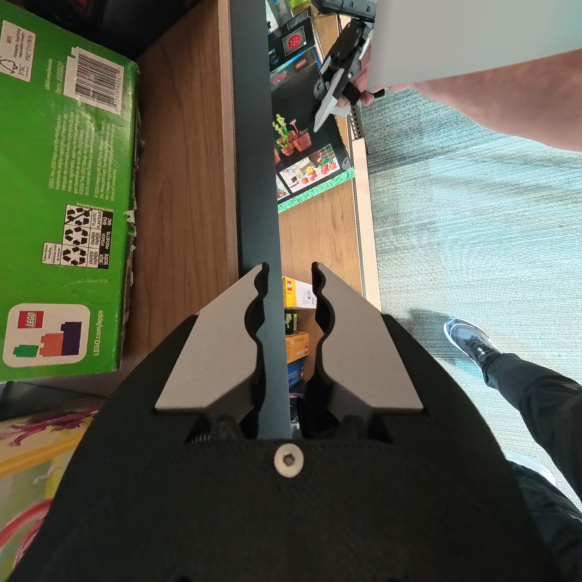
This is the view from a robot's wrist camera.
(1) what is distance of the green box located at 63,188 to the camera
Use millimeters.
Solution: ~130 mm
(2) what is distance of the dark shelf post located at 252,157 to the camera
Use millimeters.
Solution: ~164 mm
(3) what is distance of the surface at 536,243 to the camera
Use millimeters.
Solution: ~988 mm
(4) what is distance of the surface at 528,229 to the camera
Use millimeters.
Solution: ~1001 mm
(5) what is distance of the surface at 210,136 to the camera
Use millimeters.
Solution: ~145 mm
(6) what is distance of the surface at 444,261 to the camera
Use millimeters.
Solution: ~1114 mm
